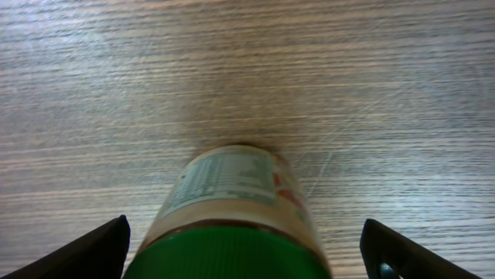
Question: How much space is there between your fingertips and the printed nutrition label, in centimetres?
Answer: 2 centimeters

Question: How far is the green lid from where the picture was taken, in centimetres?
Answer: 6 centimeters

Question: How far away from the viewer does the green-lidded jar sit, in centimetres?
Answer: 7 centimeters

